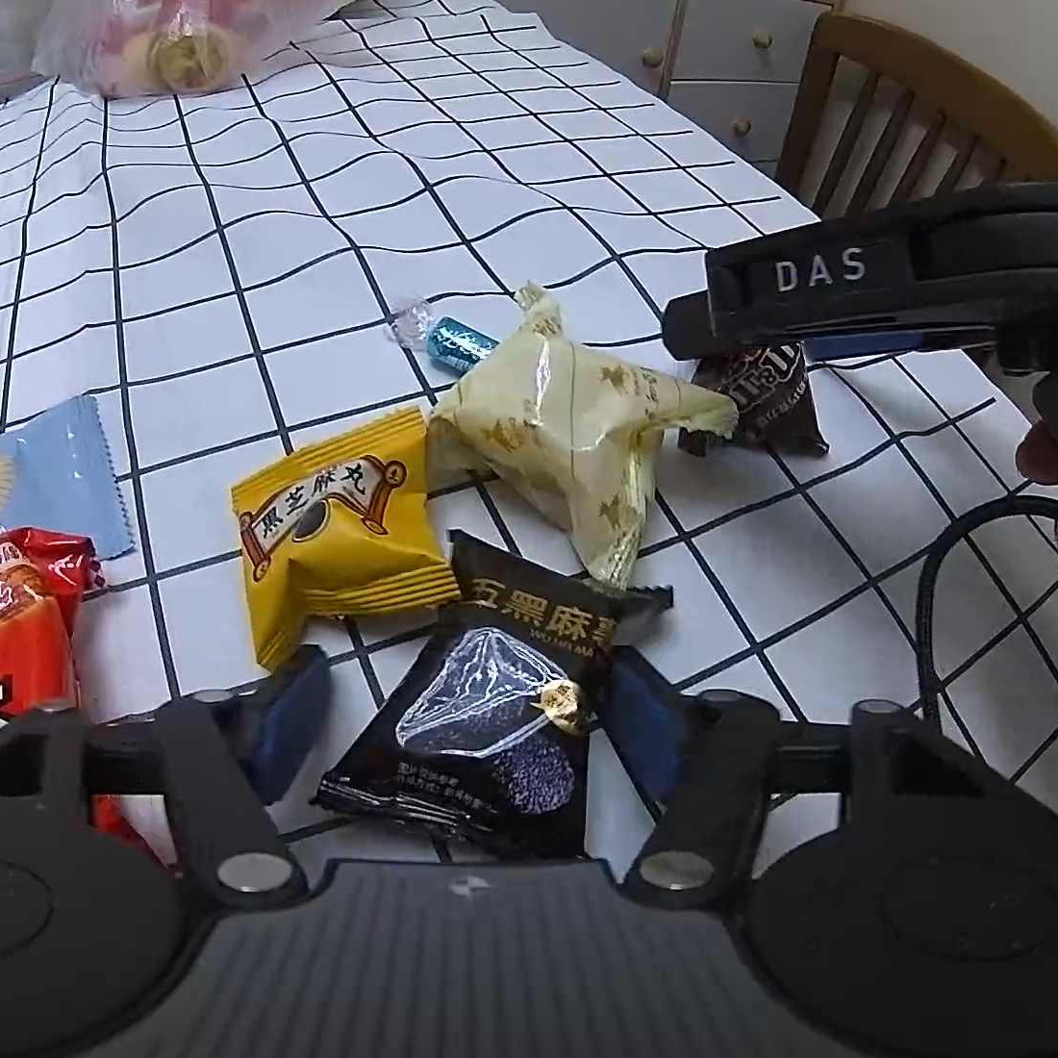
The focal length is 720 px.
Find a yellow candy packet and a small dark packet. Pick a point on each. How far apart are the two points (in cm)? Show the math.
Yellow candy packet: at (339, 539), depth ≈ 15.8 cm
Small dark packet: at (477, 747), depth ≈ 12.7 cm
Offset in the image plane ≈ 4.7 cm
Depth offset = 15.8 - 12.7 = 3.1 cm
Total distance = √(offset in the image plane² + depth offset²) = √(4.7² + 3.1²) = 5.6 cm
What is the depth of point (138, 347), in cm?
23.3
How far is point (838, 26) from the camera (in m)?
0.714
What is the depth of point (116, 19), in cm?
34.4
